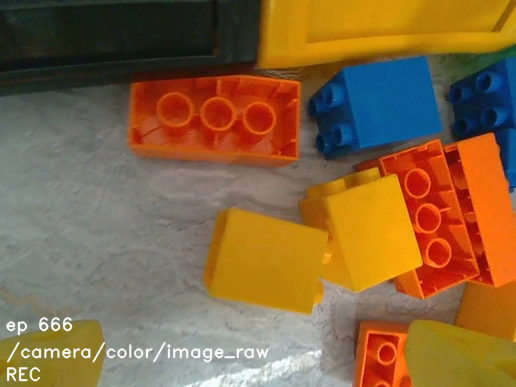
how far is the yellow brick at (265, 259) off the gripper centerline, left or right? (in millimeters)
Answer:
About 4 millimetres right.
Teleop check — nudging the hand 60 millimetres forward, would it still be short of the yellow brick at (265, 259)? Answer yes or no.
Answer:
No.
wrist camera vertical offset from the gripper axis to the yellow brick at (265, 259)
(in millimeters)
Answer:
Offset is 3 millimetres up.
